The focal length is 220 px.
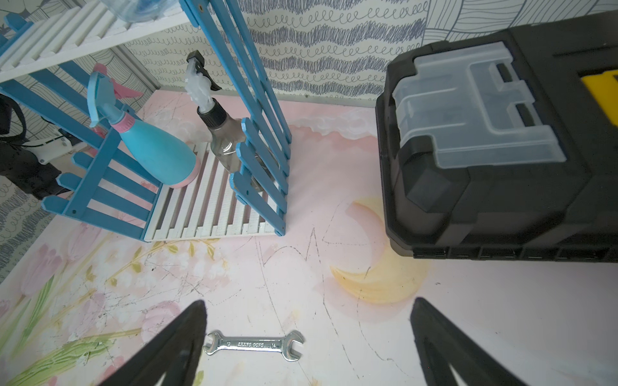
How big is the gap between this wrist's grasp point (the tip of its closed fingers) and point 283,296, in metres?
0.26

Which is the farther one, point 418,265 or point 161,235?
point 161,235

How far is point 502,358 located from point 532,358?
0.03 meters

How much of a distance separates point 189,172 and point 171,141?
6.3 centimetres

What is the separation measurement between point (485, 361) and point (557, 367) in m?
0.31

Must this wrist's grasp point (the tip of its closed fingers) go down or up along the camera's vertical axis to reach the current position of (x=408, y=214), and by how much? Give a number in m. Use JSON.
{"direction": "up", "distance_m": 0.029}

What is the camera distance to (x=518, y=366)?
0.24 meters

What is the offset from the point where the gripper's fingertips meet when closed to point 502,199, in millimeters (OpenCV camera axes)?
(144, -43, 64)

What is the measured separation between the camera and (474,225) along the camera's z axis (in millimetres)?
180

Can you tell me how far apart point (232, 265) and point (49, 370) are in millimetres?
351

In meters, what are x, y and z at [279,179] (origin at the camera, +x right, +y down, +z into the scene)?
(-0.045, -0.014, 0.359)

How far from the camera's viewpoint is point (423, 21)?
32.7cm

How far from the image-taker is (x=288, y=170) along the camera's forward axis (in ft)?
1.37

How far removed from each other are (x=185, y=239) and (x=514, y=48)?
0.51m

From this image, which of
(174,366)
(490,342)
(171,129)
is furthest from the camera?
(171,129)

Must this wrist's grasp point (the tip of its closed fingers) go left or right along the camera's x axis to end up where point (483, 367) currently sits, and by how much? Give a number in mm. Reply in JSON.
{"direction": "right", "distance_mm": 49}

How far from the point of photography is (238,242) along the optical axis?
1.270 feet

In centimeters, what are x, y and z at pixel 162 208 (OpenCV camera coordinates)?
(-29.4, 3.8, 44.2)

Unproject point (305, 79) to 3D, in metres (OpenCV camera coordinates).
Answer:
(-0.002, -0.232, 0.496)

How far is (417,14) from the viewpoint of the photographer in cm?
32.2

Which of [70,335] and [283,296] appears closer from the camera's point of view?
[283,296]

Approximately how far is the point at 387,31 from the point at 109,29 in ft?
1.21

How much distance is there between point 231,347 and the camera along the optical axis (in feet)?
1.03

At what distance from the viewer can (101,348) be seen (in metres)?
0.36

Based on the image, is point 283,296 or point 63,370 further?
point 63,370

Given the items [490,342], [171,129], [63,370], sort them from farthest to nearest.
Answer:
[171,129]
[63,370]
[490,342]

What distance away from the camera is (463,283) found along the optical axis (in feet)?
0.93
